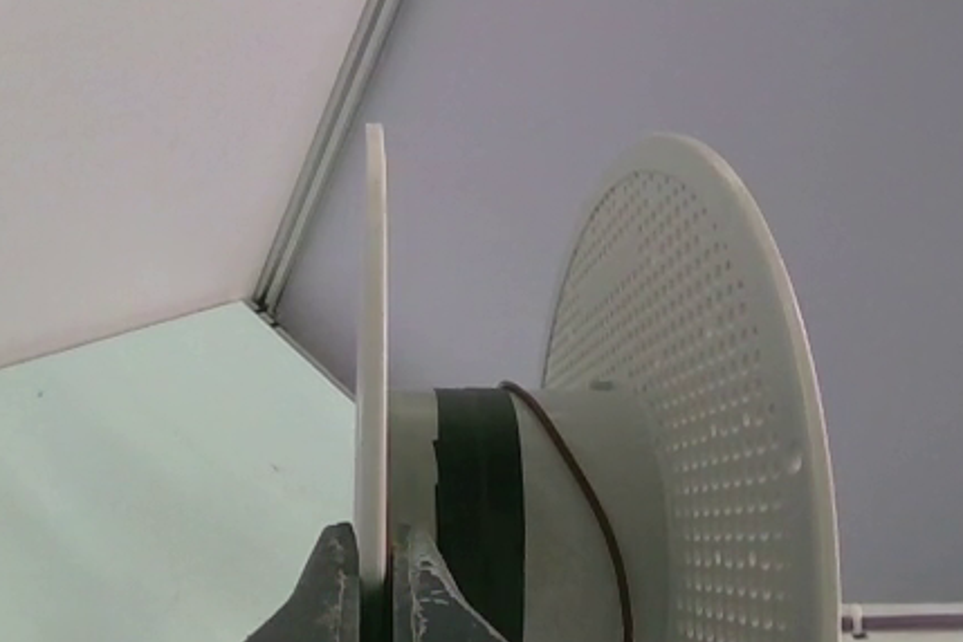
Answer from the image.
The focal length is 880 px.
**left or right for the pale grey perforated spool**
right

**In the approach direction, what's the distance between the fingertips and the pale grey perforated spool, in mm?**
54 mm

